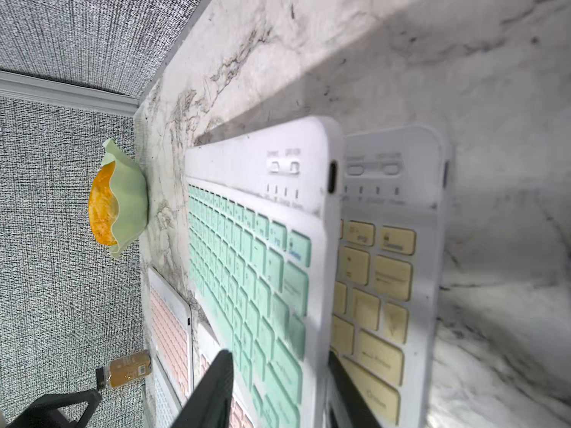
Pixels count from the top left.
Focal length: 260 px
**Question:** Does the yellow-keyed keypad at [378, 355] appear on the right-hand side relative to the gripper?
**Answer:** Yes.

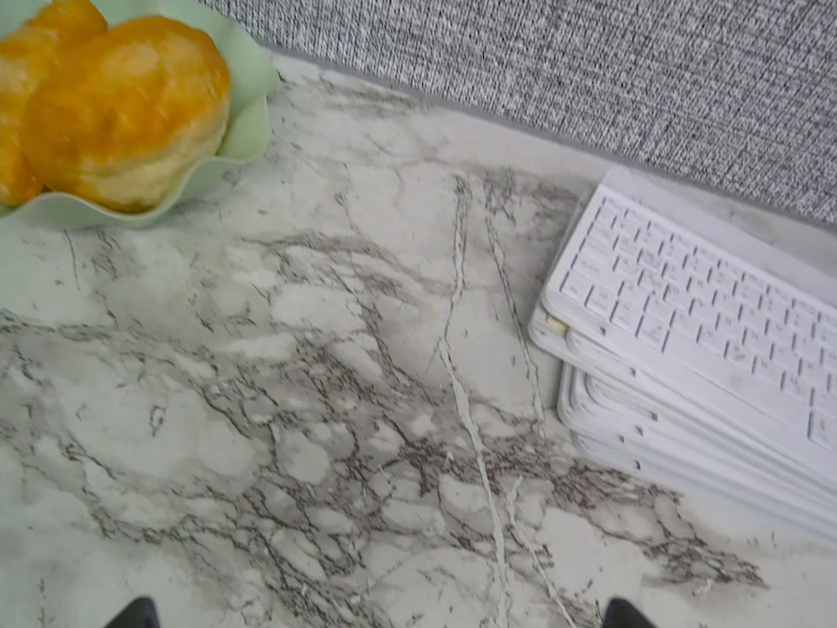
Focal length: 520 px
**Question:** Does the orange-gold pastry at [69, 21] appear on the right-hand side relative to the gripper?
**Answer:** No.

